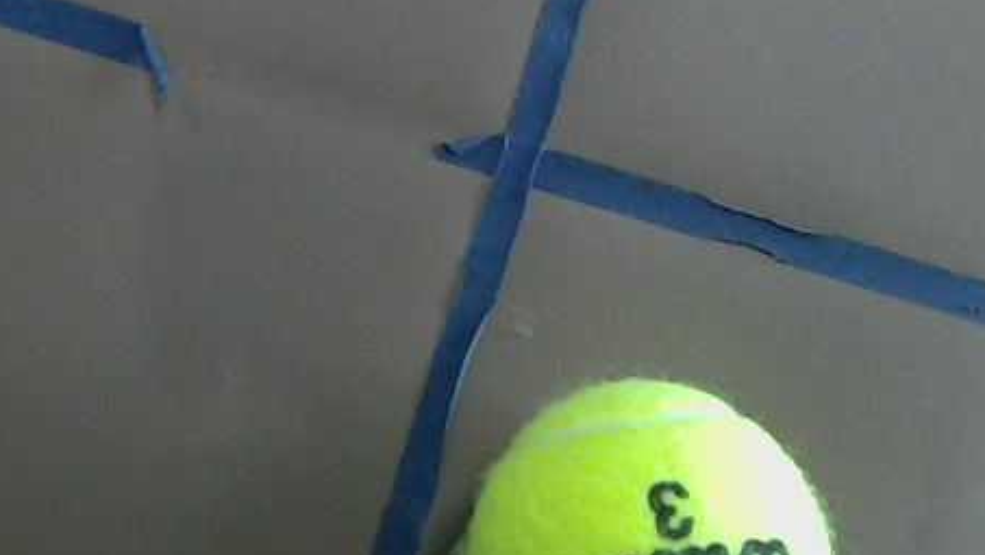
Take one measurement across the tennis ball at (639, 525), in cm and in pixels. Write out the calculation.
True size ≈ 6.5 cm
Edge pixels: (470, 525), (827, 525)
Size in the image = 827 - 470 = 357 px
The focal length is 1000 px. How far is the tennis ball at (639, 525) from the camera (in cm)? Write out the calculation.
Depth = focal length · true size / size in the image = 1000 · 6.5 / 357 = 18.2 cm
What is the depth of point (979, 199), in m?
0.242
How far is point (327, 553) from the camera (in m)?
0.222
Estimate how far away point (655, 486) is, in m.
0.171
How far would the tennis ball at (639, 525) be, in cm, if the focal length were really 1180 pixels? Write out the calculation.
Depth = focal length · true size / size in the image = 1180 · 6.5 / 357 = 21.5 cm
